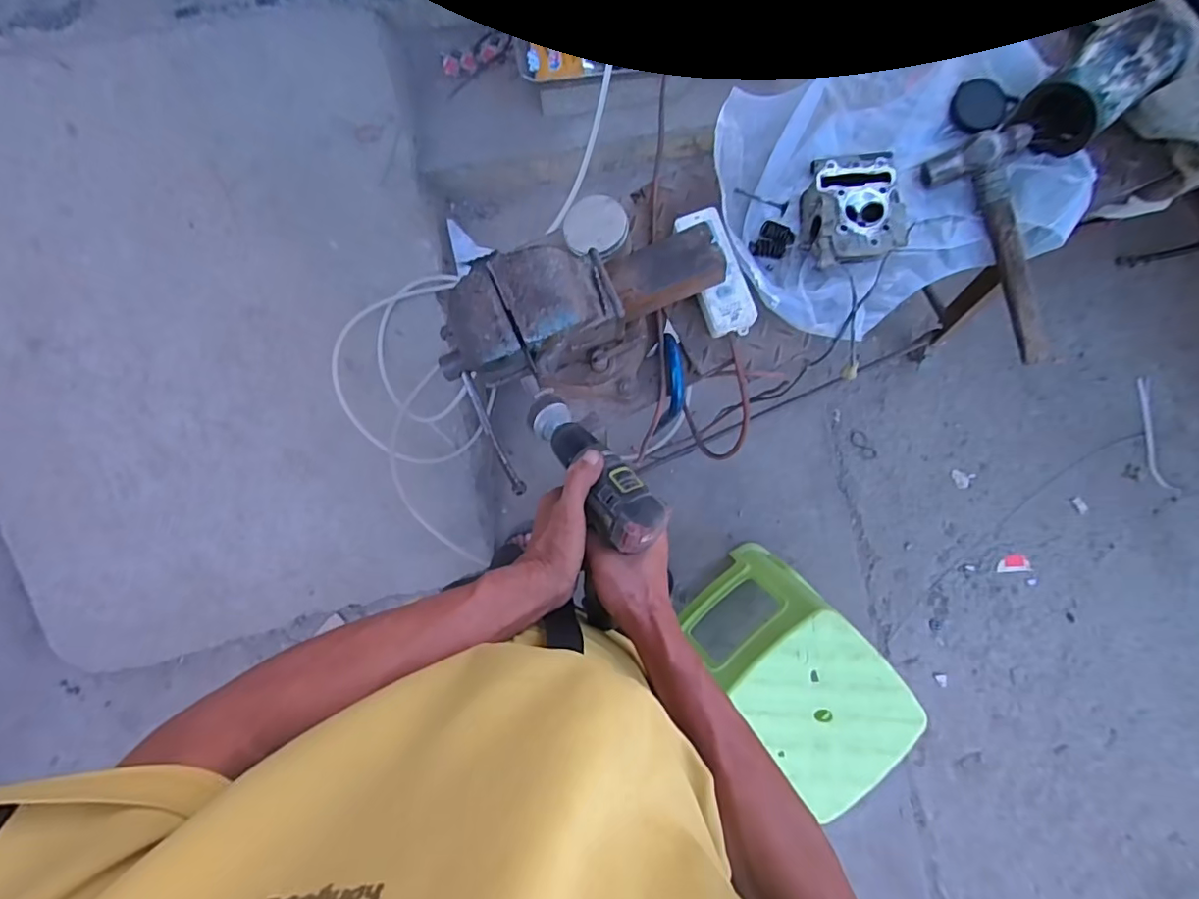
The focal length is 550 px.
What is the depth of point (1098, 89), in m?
0.61
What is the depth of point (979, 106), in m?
0.69
